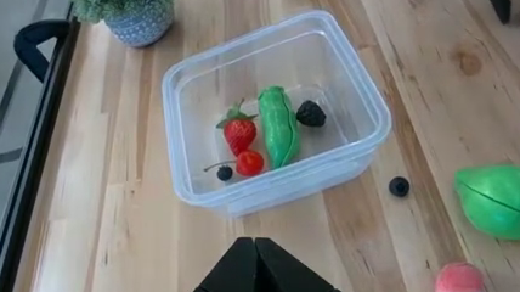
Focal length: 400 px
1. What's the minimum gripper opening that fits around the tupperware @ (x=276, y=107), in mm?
167
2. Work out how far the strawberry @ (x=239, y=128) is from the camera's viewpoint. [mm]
368
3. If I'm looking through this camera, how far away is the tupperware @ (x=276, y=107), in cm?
36.3
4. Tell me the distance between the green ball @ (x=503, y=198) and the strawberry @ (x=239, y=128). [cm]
21.2
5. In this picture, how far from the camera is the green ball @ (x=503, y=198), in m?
0.242
